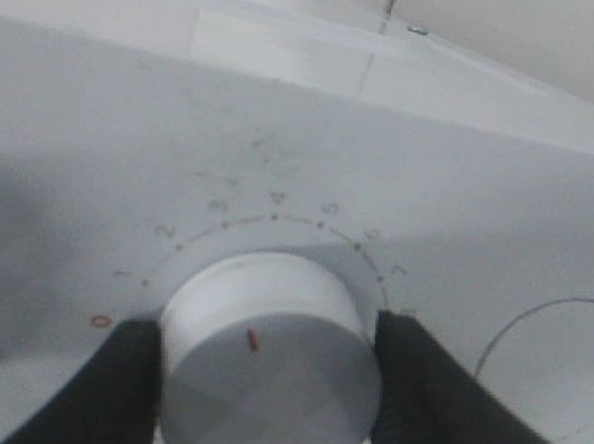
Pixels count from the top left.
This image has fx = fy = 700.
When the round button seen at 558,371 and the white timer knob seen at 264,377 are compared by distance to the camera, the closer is the white timer knob.
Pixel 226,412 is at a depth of 109 millimeters.
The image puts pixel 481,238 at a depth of 130 millimeters.
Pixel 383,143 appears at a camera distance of 117 millimeters.
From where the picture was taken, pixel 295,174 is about 116 millimeters away.
